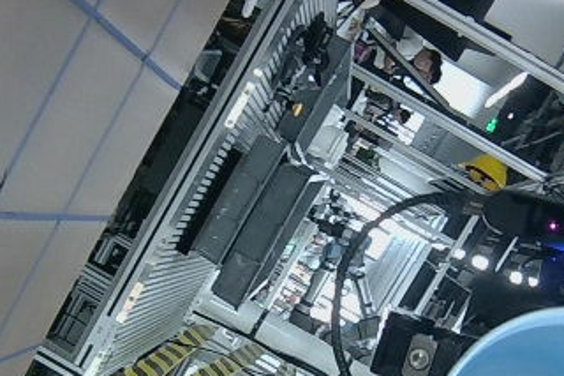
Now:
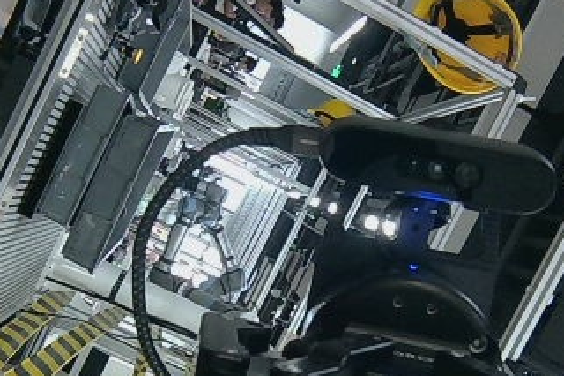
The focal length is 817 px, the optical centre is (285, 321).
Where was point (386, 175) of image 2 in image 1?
moved
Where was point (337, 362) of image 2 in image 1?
moved
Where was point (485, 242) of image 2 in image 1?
moved
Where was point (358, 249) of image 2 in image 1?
moved
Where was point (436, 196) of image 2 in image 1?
moved
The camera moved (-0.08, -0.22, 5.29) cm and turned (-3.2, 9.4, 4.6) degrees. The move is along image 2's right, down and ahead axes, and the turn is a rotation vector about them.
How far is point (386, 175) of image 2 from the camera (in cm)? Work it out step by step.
In image 1: it moved, so can't triangulate
Estimated depth ≈ 30.2 cm
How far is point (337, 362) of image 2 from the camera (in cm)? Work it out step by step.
In image 1: it moved, so can't triangulate
Estimated depth ≈ 22.6 cm
